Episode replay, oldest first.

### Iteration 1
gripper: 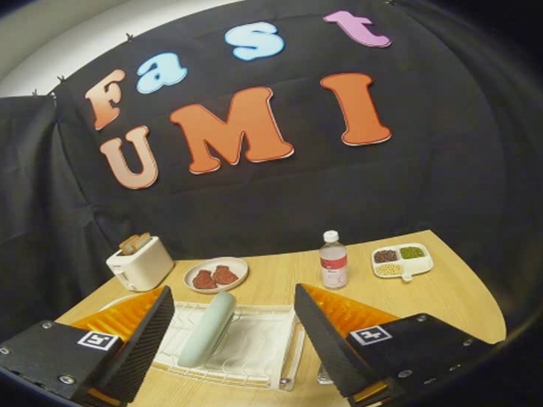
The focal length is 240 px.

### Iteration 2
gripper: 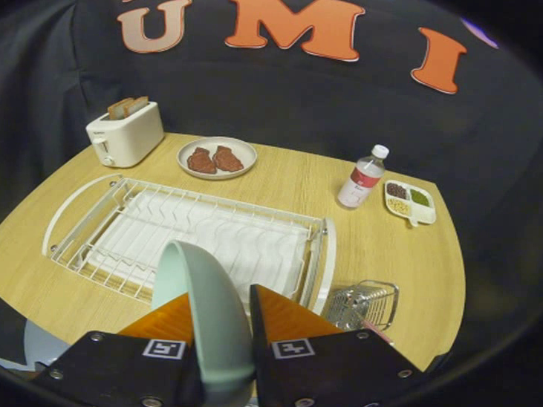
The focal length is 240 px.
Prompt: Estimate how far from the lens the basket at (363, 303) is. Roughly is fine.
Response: 14 inches

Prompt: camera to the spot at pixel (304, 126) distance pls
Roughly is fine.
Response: 26 inches

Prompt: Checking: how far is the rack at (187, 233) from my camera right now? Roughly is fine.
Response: 17 inches

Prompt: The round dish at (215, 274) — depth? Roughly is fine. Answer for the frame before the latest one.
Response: 27 inches

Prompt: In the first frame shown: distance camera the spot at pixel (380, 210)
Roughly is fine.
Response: 28 inches

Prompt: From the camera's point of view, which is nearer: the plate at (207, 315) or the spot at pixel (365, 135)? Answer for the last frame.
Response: the plate at (207, 315)

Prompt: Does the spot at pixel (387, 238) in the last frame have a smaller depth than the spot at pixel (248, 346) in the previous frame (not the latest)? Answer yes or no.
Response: no

